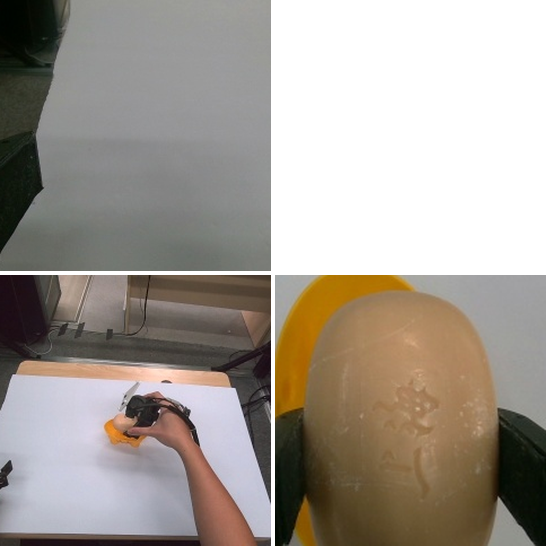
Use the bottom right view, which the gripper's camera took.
How far does the camera sit from point 332,459?
2.8in from the camera.
Tell me the distance from the camera to point 393,492.
Its depth is about 2.7in.
Estimate the camera's range to point 330,344.
Approximately 3.1in.
Which is further into the scene, the soap bar at 402,436 or point 498,310?
Point 498,310 is more distant.
How far is point 390,393 from me, looking through this camera?
Its depth is about 2.8in.
